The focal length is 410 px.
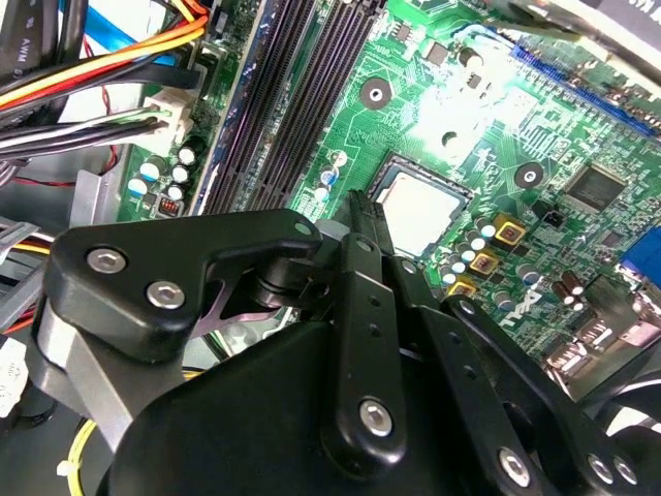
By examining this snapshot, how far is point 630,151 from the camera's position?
0.547 feet

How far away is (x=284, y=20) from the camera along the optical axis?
0.456ft

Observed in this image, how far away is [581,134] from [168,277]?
16.7cm

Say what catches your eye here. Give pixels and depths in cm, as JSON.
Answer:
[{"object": "cpu", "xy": [418, 212], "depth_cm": 17.7}]

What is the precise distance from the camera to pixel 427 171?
172 millimetres

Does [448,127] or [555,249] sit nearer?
[448,127]

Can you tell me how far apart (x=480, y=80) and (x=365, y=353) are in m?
0.124

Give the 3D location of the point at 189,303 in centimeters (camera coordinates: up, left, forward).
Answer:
(-1.0, 2.5, 7.2)

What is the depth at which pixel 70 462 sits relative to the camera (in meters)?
0.175

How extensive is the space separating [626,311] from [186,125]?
0.202 meters

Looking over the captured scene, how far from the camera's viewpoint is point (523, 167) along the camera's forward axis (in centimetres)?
17.1

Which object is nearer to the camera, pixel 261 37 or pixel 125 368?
pixel 125 368

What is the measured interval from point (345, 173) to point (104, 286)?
0.403 ft

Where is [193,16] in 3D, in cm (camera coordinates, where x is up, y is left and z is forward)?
(7.0, 4.2, 12.4)

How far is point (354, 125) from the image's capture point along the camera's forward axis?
16.4cm

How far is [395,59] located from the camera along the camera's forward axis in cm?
15.0

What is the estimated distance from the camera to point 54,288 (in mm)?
68
